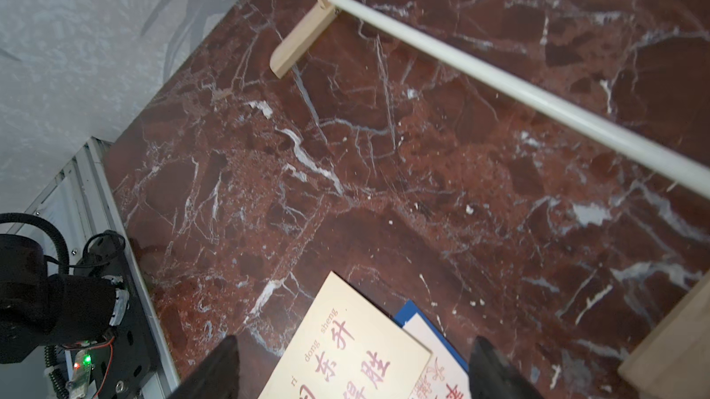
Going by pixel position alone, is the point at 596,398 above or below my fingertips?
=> Below
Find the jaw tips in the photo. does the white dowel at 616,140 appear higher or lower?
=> Higher
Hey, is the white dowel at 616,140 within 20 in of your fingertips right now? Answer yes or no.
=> Yes
